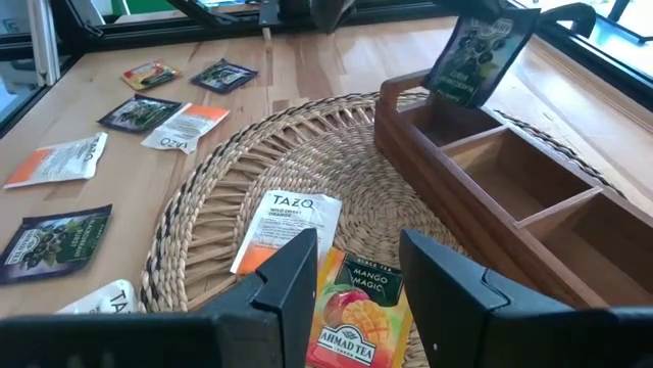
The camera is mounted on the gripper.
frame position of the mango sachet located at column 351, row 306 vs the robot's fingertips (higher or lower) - Lower.
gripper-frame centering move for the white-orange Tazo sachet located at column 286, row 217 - 4.8 centimeters left and 5.9 centimeters down.
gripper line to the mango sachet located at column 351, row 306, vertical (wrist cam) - 8.8 centimeters down.
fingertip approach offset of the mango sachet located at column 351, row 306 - 7.2 centimeters.
